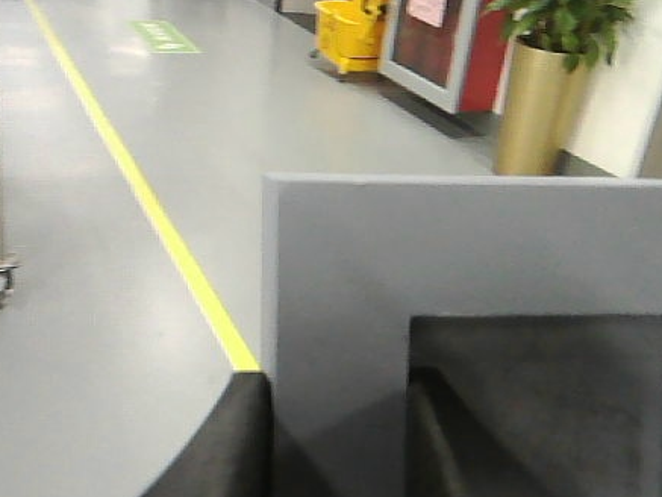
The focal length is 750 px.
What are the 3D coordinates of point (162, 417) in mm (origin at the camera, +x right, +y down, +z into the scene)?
(-361, 363, 1621)

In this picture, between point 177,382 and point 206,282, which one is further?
point 206,282

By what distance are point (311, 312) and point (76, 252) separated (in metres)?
2.185

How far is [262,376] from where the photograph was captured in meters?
0.120

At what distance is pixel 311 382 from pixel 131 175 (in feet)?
8.832

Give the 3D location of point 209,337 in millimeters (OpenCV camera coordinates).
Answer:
(-308, 226, 1909)

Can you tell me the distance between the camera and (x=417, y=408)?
111 mm

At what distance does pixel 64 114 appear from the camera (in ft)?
10.384

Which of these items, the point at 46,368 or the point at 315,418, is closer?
the point at 315,418

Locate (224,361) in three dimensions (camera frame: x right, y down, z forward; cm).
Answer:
(-25.8, 27.6, 183.0)

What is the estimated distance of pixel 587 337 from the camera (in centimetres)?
13.3

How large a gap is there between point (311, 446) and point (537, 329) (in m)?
0.044

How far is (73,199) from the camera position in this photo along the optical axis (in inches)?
97.16

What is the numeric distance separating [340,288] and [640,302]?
5.3 centimetres

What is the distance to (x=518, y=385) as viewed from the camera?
13.1cm

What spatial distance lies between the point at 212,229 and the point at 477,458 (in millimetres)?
2340

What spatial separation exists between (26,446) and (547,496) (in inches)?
61.80

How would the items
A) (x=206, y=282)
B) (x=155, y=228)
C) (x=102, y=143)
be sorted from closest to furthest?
(x=206, y=282)
(x=155, y=228)
(x=102, y=143)

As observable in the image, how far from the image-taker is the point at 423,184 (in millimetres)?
114

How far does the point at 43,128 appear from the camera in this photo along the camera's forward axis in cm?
299.4

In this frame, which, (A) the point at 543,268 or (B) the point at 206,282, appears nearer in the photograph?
(A) the point at 543,268

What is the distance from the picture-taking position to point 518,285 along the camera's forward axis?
123 mm

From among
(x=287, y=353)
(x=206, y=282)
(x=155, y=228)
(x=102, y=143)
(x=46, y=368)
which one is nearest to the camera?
(x=287, y=353)
